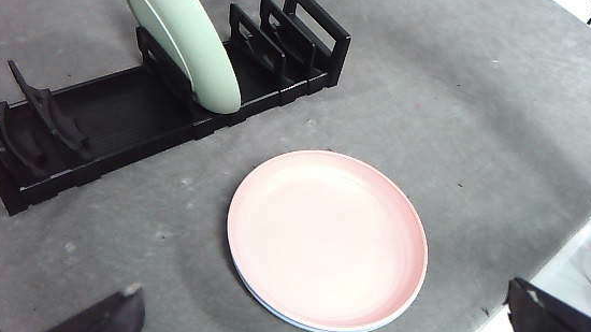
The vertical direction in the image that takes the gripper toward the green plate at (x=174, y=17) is up.
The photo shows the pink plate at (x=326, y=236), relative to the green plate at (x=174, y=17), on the right.
